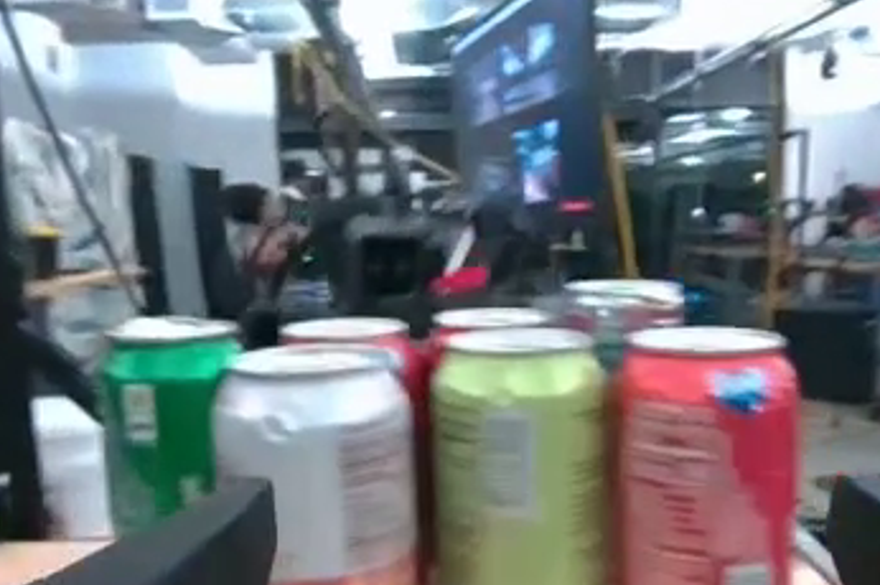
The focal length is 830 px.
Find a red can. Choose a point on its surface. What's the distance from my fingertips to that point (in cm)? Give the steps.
Where the fingertips would meet: pixel (565, 501), depth ≈ 10.9 cm
Red can: pixel (708, 502), depth ≈ 27.9 cm
Forward = object depth − fingertip depth = 27.9 − 10.9 = 17.0 cm
Right of the fingertips ≈ 6.5 cm
Down from the fingertips ≈ 2.9 cm
Straight-line distance = √(forward² + right² + down²) = √(17.0² + 6.5² + 2.9²) = 18.4 cm
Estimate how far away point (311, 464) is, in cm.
25.4
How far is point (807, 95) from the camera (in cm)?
473.1
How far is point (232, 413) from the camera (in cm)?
26.3
